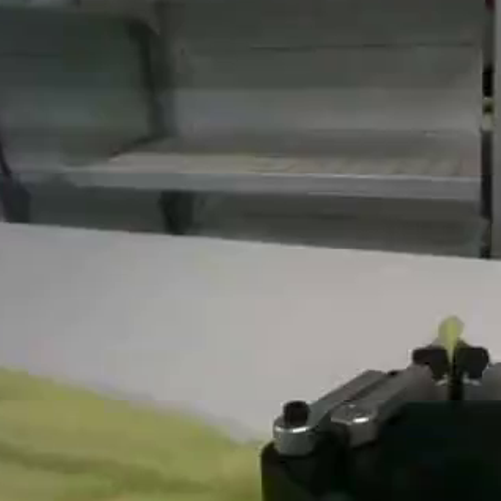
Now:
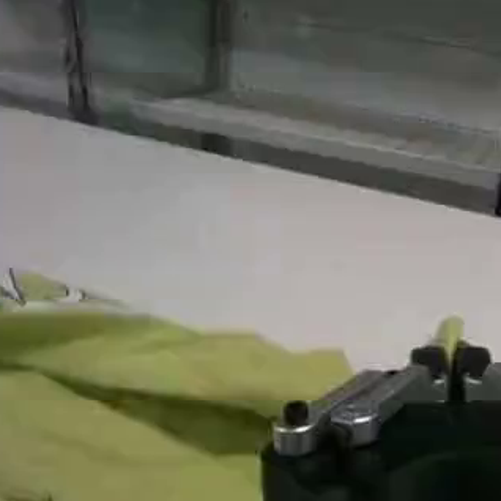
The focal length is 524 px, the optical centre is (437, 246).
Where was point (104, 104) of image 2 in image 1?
[33, 177]
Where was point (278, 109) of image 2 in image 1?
[229, 148]
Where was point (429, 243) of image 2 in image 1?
[392, 320]
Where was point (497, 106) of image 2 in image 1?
[465, 102]
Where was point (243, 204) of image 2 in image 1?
[147, 303]
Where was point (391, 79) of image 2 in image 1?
[348, 94]
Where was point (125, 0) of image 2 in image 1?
[36, 59]
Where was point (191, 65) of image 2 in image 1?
[130, 115]
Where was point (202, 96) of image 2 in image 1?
[146, 148]
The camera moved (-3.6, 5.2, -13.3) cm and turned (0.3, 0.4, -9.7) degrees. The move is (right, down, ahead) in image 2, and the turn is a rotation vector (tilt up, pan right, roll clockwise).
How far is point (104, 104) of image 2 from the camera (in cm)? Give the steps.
Match in image 1: (33, 177)
Lens distortion: too large to triangulate
Depth ~ 119.8 cm
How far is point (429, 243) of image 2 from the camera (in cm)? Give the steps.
Match in image 1: (392, 320)
Lens distortion: small
With the camera's turn undone = (392, 320) rotated by (-0.3, -0.4, 9.7) degrees = (376, 314)
Disparity in y = 314 - 243 = 71 px
Pixels from centre = 314 - 246 = 68 px
Depth = (focal length * move down - pixels from centre * move ahead) / disparity = (524 * 5.2 - 68 * (-13.3)) / 71 = (2724.8 - (-904.4)) / 71 = 3629.2 / 71 = 51.1 cm
